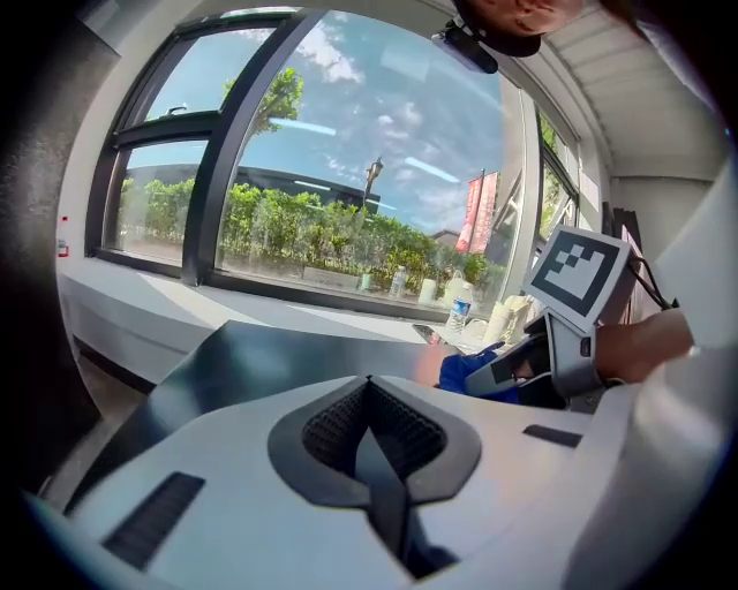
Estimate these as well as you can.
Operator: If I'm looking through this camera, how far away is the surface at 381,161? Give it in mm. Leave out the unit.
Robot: 674
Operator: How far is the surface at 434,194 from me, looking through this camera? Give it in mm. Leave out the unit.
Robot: 773
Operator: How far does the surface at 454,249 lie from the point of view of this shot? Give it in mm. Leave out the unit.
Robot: 884
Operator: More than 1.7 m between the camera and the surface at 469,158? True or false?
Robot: False.
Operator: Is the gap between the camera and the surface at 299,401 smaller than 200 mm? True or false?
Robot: True.
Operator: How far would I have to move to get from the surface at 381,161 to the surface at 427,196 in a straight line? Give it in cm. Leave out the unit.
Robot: 28
